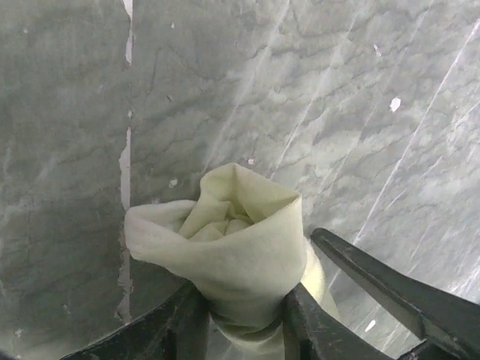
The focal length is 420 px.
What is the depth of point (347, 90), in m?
0.152
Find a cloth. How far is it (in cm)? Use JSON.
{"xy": [225, 240], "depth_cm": 10.8}
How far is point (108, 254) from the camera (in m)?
0.123
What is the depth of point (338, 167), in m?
0.172
